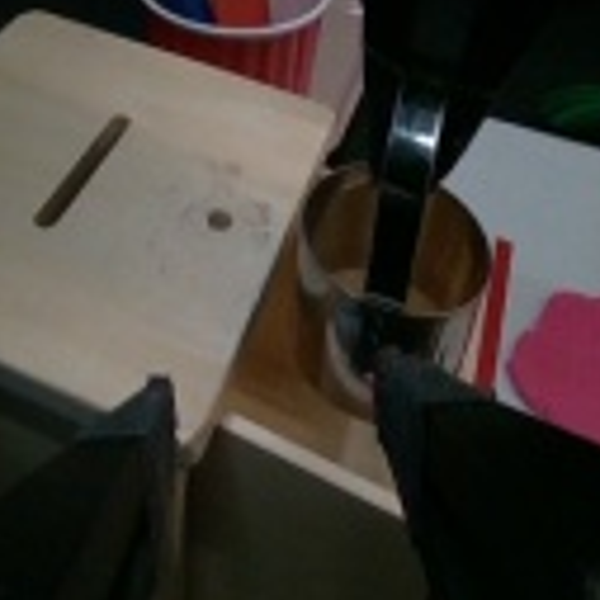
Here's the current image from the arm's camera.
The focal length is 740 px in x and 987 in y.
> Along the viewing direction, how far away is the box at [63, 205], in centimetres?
20.4 cm.
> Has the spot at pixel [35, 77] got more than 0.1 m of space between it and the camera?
Yes.
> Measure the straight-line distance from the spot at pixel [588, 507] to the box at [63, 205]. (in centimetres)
15.9 cm.
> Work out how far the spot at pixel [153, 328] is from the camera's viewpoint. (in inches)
7.0 in.
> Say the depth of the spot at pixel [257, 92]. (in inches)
9.7 in.
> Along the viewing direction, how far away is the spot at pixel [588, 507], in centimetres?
8.6 cm.
